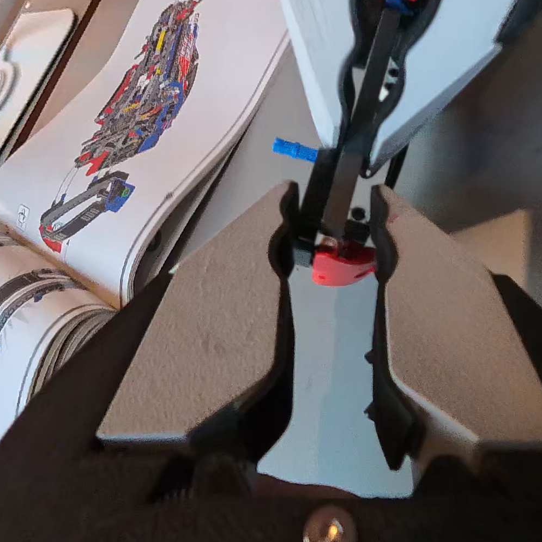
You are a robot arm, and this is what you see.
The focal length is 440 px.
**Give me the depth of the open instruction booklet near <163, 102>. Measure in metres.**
about 0.316 metres

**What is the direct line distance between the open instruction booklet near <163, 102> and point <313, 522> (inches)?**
about 12.3 inches

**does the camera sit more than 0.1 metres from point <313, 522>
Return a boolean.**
false

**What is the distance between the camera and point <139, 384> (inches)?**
about 3.0 inches

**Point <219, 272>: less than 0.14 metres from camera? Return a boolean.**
true

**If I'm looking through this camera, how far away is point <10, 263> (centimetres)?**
about 28.7 centimetres

